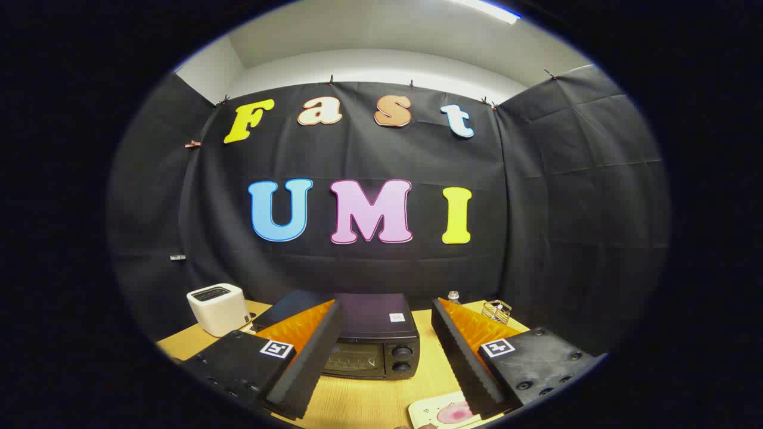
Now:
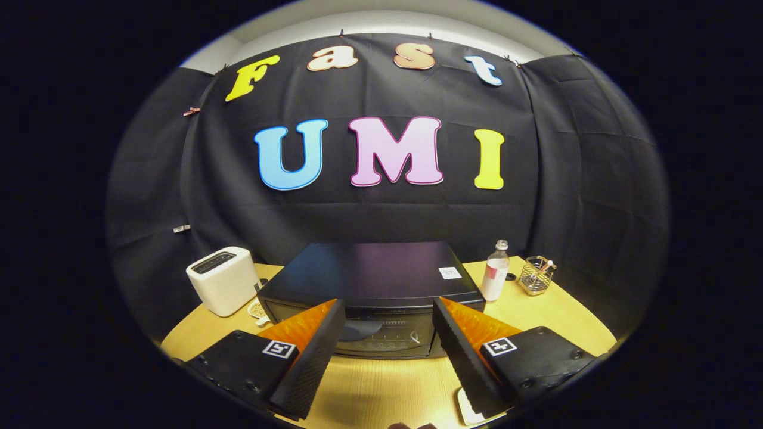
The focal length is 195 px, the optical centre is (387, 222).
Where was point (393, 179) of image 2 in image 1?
[367, 238]
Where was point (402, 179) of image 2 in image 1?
[375, 238]
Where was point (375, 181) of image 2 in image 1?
[351, 240]
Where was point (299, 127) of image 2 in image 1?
[288, 185]
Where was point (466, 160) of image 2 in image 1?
[434, 218]
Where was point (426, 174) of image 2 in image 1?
[397, 234]
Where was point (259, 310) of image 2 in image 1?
hidden
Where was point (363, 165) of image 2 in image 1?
[341, 225]
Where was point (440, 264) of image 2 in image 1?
[389, 312]
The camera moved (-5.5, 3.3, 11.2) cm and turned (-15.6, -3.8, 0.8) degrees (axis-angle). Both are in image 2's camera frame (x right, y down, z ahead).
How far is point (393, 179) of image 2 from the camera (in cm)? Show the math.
In image 1: (367, 238)
Lens distortion: too large to triangulate
Estimated depth ≈ 73.1 cm
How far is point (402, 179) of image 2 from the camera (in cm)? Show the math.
In image 1: (375, 238)
Lens distortion: too large to triangulate
Estimated depth ≈ 73.3 cm
